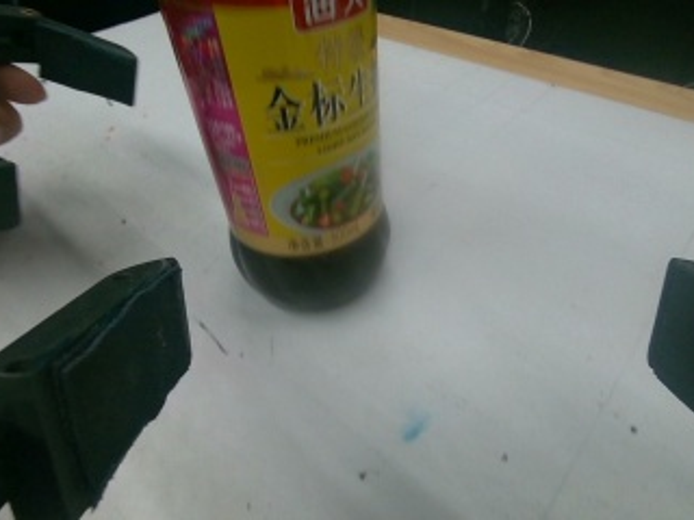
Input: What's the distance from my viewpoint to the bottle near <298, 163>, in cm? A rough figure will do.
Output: 15 cm
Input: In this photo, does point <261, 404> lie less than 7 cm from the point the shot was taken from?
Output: No
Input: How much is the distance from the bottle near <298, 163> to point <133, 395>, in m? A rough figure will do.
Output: 0.09 m
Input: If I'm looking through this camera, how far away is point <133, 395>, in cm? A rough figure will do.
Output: 7 cm
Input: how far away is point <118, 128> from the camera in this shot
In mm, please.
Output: 320 mm
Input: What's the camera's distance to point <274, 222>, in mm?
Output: 162 mm
